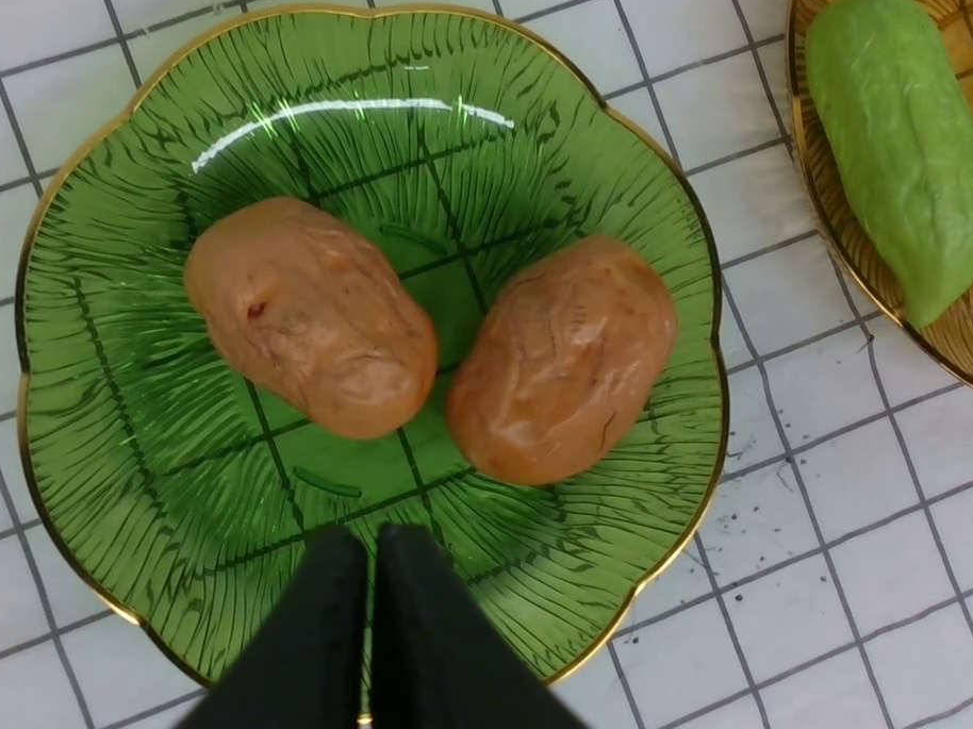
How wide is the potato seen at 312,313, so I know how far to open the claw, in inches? 2.4
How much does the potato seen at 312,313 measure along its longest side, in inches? 3.6
